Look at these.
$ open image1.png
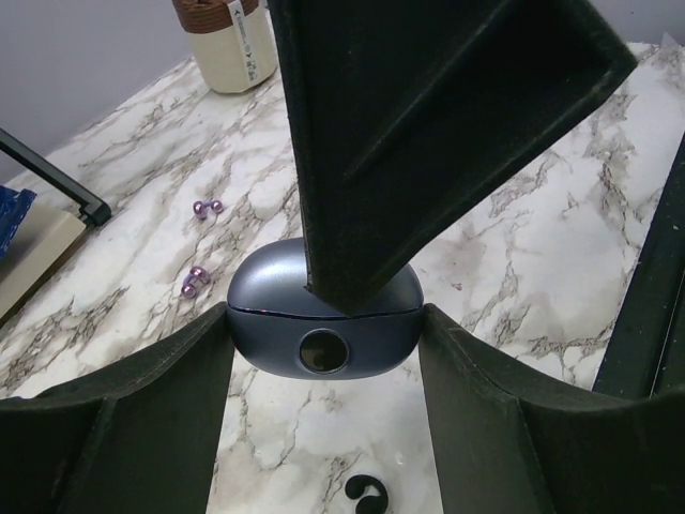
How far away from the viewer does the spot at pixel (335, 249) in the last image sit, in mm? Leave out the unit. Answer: 99
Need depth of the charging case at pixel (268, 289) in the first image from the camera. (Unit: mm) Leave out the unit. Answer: 130
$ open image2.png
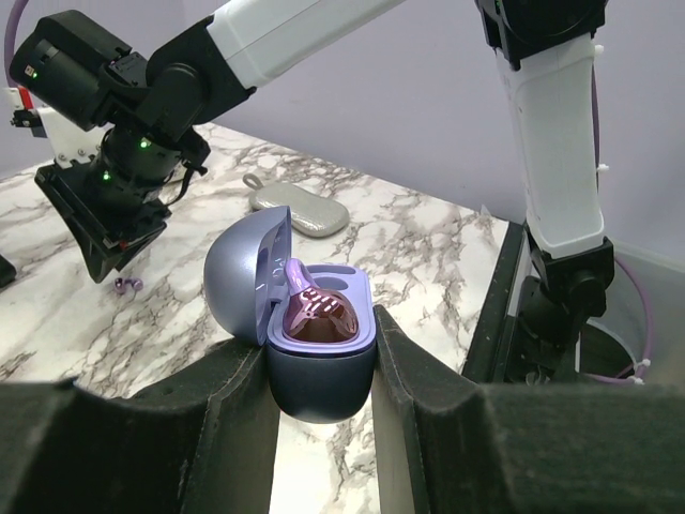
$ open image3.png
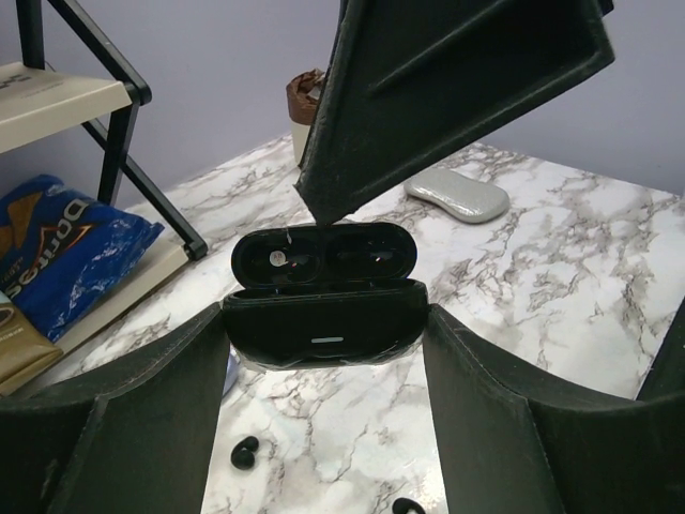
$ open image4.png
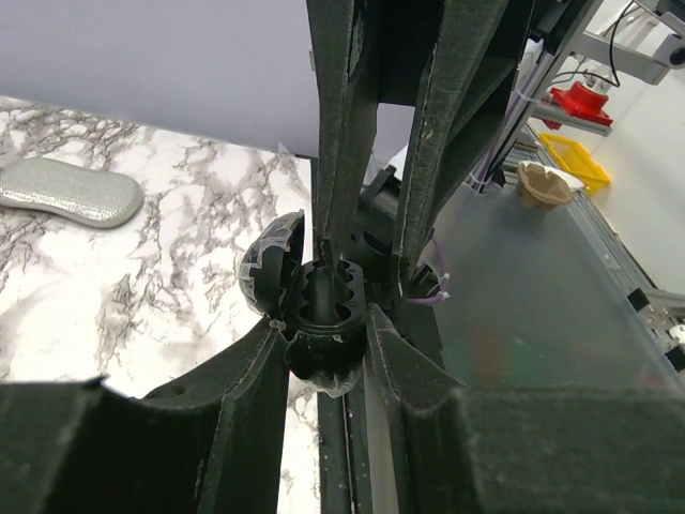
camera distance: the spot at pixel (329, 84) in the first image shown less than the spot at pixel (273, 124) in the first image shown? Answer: yes
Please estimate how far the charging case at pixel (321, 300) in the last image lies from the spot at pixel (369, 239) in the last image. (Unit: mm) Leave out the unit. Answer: 381
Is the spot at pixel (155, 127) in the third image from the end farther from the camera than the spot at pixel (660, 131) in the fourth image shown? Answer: no
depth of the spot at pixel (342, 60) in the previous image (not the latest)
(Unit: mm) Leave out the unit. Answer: 101
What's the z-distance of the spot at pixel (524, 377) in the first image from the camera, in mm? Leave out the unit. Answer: 83
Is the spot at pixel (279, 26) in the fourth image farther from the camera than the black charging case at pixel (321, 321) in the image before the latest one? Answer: yes
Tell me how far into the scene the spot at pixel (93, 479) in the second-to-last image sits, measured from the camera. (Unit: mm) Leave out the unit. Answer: 62
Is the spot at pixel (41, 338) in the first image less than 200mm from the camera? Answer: no
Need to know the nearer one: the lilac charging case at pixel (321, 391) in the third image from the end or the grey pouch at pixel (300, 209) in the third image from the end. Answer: lilac charging case
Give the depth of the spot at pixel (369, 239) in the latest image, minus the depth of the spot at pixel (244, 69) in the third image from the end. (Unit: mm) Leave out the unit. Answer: 201
